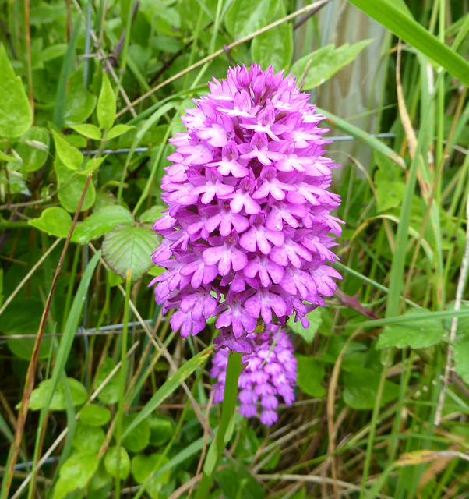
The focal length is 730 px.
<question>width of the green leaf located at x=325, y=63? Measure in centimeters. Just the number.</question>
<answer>1.0</answer>
